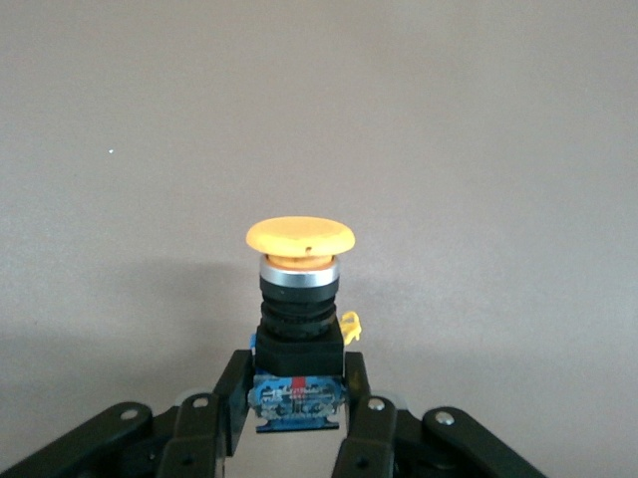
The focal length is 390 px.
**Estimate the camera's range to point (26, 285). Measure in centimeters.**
20.4

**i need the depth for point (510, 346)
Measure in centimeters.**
27.4

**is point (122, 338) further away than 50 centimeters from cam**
No

